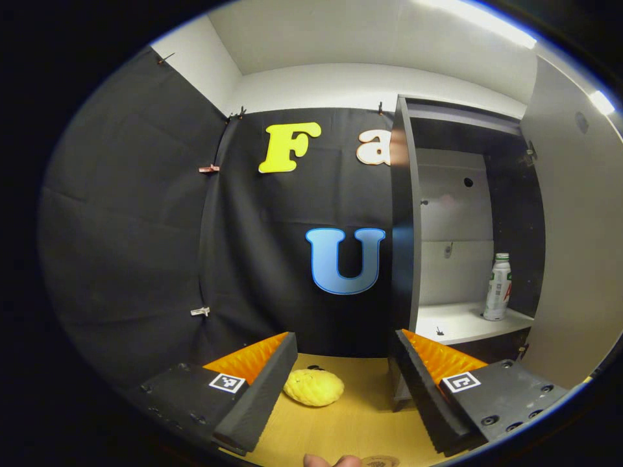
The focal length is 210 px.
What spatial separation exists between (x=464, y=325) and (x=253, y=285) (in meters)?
0.800

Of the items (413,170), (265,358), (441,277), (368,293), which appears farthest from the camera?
(368,293)

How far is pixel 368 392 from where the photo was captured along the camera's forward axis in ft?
1.599

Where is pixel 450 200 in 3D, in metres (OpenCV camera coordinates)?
(0.470, -0.135, 0.585)

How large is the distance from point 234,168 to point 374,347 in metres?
1.151

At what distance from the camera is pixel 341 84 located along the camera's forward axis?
0.978m

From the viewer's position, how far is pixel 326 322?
0.798 meters

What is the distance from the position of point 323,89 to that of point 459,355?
1433mm

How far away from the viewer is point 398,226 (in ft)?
1.709

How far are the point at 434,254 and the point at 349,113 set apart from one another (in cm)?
92.3

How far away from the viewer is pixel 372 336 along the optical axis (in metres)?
0.763

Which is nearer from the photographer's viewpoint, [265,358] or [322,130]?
[265,358]

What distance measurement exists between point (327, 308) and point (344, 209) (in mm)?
471

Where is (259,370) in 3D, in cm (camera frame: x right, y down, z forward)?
(-3.3, 8.6, 9.0)

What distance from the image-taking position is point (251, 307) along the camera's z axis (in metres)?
0.855

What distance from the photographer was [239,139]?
96.8cm

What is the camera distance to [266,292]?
84.5cm

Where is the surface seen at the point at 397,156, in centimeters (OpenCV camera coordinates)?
(22.1, -23.5, 48.1)

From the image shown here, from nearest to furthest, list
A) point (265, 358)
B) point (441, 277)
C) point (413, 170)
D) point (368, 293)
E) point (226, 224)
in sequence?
1. point (265, 358)
2. point (413, 170)
3. point (441, 277)
4. point (368, 293)
5. point (226, 224)

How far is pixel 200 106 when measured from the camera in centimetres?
73.8

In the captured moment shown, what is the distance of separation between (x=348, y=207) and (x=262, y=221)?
37.7 centimetres

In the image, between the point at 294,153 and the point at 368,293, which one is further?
the point at 294,153
